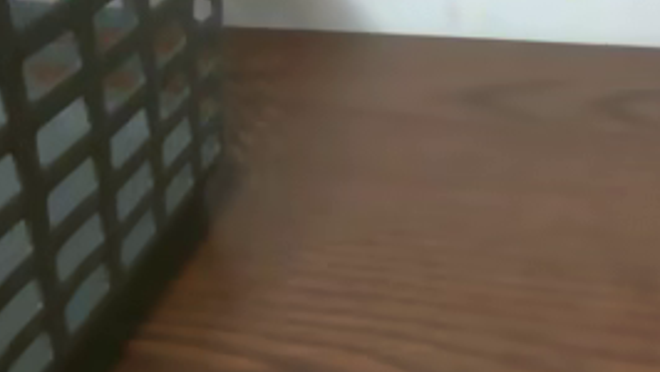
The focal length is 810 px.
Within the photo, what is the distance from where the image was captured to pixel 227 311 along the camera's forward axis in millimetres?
371

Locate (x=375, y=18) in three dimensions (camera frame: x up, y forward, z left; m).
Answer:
(0.130, 0.627, -0.037)

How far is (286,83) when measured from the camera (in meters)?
0.568

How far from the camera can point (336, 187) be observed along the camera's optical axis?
0.452 metres

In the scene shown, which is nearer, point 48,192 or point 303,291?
point 48,192

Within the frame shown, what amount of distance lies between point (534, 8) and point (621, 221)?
9.51 inches

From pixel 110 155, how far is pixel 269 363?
0.109m

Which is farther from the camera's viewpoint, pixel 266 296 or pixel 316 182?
pixel 316 182

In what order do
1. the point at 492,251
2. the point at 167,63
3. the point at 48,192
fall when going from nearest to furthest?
the point at 48,192 < the point at 167,63 < the point at 492,251

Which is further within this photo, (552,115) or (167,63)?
(552,115)

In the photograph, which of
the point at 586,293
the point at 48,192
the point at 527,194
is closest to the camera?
the point at 48,192

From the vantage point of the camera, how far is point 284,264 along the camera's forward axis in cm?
39.7

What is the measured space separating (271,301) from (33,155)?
0.151 meters

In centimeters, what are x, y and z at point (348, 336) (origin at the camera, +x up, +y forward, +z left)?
(-6.5, 35.1, -0.9)

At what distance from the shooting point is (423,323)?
35.3 cm

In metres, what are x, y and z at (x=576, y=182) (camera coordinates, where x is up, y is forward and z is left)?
(0.002, 0.436, -0.138)

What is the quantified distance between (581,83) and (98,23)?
1.191ft

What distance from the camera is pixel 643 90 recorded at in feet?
1.719

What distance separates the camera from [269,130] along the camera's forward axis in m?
0.510

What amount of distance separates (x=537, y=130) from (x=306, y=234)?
6.59 inches

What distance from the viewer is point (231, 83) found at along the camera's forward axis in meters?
0.573

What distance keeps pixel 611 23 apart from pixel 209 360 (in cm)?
40.1

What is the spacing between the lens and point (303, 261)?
0.398m
